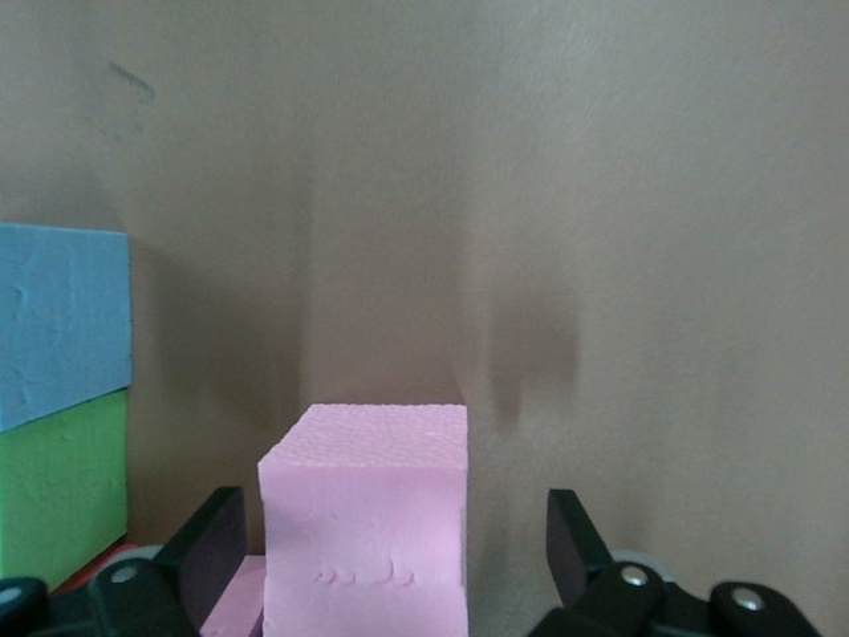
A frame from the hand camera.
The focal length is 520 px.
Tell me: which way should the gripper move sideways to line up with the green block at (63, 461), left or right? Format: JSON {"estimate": "left"}
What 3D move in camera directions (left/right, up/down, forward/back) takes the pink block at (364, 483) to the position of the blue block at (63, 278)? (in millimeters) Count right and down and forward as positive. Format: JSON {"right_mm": -102, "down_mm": -57, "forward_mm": 30}
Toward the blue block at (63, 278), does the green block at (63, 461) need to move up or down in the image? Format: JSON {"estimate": "up"}
